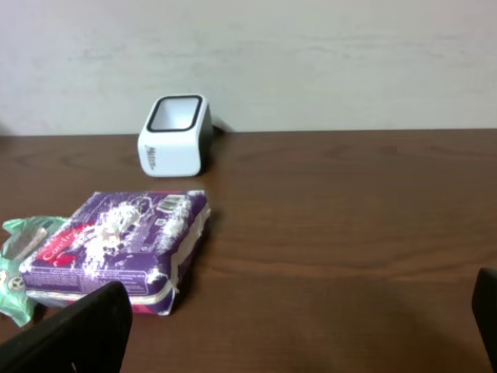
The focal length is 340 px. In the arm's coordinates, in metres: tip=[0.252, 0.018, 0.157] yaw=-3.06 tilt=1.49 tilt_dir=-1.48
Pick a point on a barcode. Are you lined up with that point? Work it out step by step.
Barcode: at (171, 202)
Going straight down, the gripper lands: below the picture
Error right in the picture ~ -0.129 m
Error up in the picture ~ 0.218 m
Picture right, in the arm's axes = (cos(yaw), sin(yaw)) = (cos(-3.06), sin(-3.06)) = (-0.997, -0.082)
Picture up, in the arm's axes = (-sin(yaw), cos(yaw)) = (0.082, -0.997)
Move = error right * picture right + error up * picture up = -0.129 * (-0.997, -0.082) + 0.218 * (0.082, -0.997) = (0.146, -0.207) m
Target = tip + move = (0.252, 0.018) + (0.146, -0.207) = (0.398, -0.189) m
Distance to move = sqrt(0.146**2 + (-0.207)**2) = 0.253 m
Lined up (within 0.02 m)? 0.253 >= 0.02, so no
